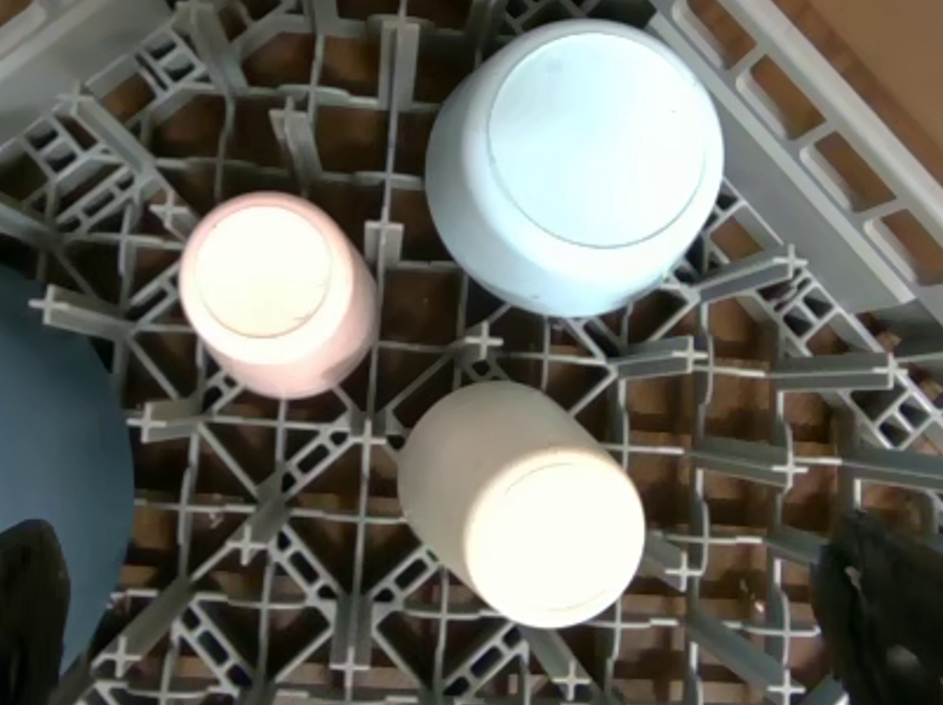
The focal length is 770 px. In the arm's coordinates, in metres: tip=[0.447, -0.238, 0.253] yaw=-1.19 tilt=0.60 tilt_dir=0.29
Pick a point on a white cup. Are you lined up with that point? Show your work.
White cup: pixel (516, 494)
Spot straight below the gripper: (395, 479)
Error right in the picture ≈ 0.034 m
Error up in the picture ≈ 0.001 m
Picture right, in the arm's axes = (cos(yaw), sin(yaw)) = (cos(-1.19), sin(-1.19)) = (0.372, -0.928)
Picture up, in the arm's axes = (-sin(yaw), cos(yaw)) = (0.928, 0.372)
Move = error right · picture right + error up · picture up = 0.034 · (0.372, -0.928) + 0.001 · (0.928, 0.372) = (0.014, -0.031) m
Target = tip + move = (0.447, -0.238) + (0.014, -0.031) = (0.461, -0.269) m
Distance to move = √(0.014² + (-0.031)²) = 0.034 m
Lined up (within 0.02 m)? 0.034 ≥ 0.02, so no
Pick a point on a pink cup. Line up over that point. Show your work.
Pink cup: pixel (276, 280)
Spot straight below the gripper: (395, 479)
Error right in the picture ≈ -0.041 m
Error up in the picture ≈ 0.067 m
Picture right, in the arm's axes = (cos(yaw), sin(yaw)) = (cos(-1.19), sin(-1.19)) = (0.372, -0.928)
Picture up, in the arm's axes = (-sin(yaw), cos(yaw)) = (0.928, 0.372)
Move = error right · picture right + error up · picture up = -0.041 · (0.372, -0.928) + 0.067 · (0.928, 0.372) = (0.047, 0.063) m
Target = tip + move = (0.447, -0.238) + (0.047, 0.063) = (0.494, -0.175) m
Distance to move = √(0.047² + 0.063²) = 0.079 m
Lined up to begin with (within 0.02 m)? 0.079 ≥ 0.02, so no
